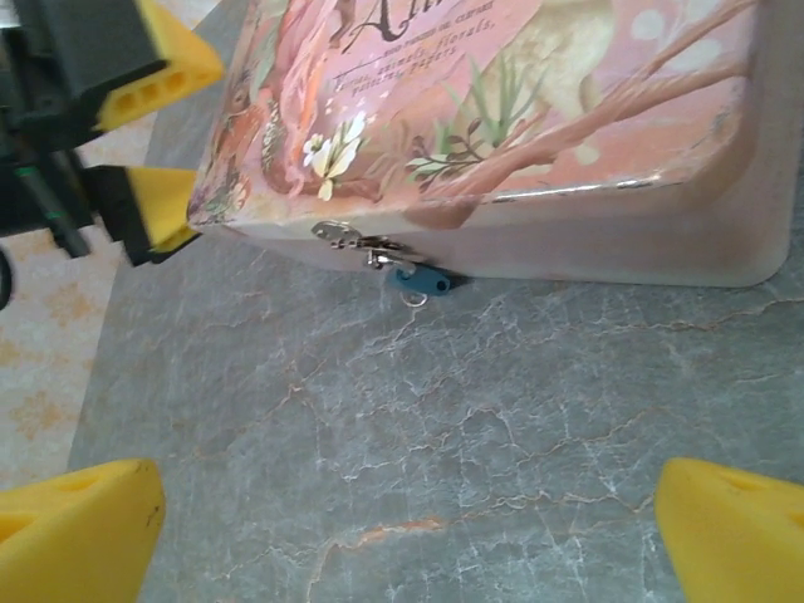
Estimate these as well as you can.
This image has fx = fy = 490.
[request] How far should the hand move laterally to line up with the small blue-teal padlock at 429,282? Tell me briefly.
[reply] Close to 0.9 cm to the right.
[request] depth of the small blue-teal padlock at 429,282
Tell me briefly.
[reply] Close to 22.1 cm.
